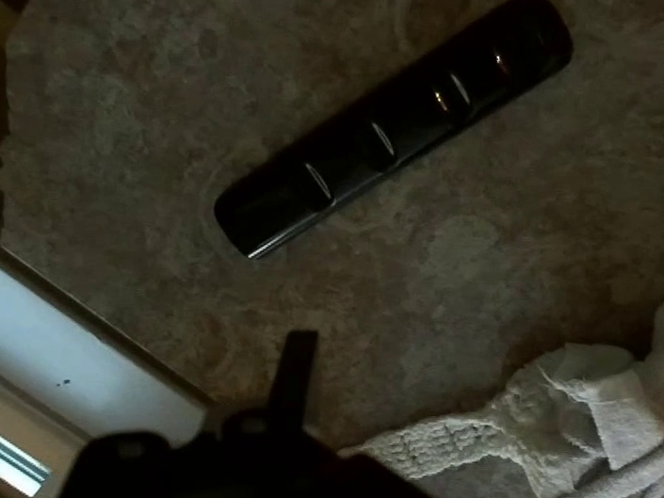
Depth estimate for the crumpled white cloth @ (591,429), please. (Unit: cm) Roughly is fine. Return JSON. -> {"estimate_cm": 37}
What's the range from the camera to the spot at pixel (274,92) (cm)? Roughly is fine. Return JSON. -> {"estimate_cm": 41}
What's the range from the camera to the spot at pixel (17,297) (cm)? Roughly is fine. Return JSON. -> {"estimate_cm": 53}
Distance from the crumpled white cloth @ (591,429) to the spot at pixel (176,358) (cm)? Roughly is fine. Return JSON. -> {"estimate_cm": 28}
